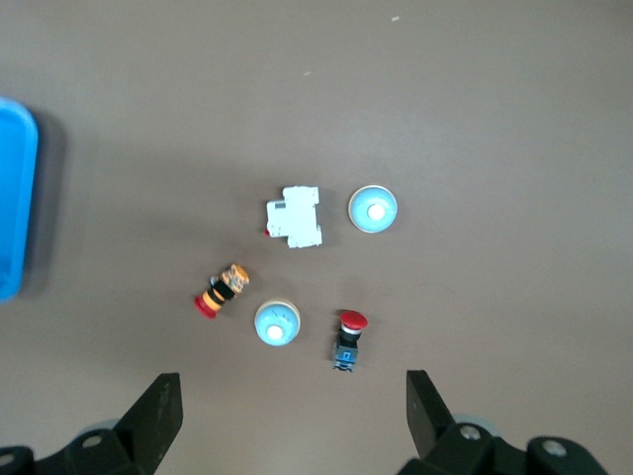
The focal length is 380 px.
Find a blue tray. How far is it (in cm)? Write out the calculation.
Position in the image: (18, 129)
Endpoints: (18, 104), (18, 290)
Size in the image = 290 - 104 = 186 px
True size ≈ 24.1 cm
Depth = focal length × true size / size in the image = 380 × 24.1 / 186 = 49.2 cm
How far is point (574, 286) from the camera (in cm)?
54.4
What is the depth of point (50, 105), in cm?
49.0
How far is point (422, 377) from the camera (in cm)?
13.7
